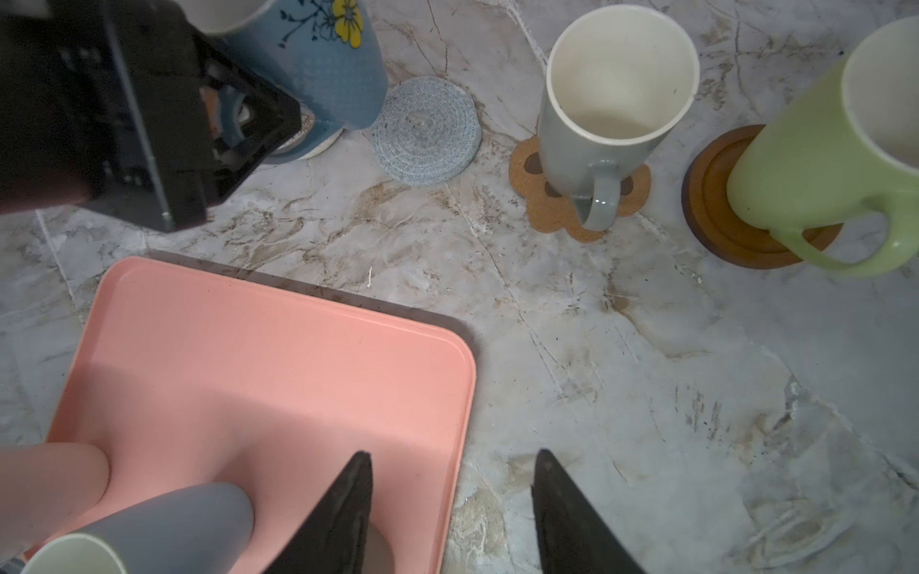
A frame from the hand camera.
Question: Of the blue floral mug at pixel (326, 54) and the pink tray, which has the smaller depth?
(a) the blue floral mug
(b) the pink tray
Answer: a

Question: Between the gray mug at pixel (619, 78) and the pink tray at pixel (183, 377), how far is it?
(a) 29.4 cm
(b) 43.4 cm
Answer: b

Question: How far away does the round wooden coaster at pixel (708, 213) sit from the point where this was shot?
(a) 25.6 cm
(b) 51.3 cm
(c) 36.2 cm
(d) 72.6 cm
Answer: a

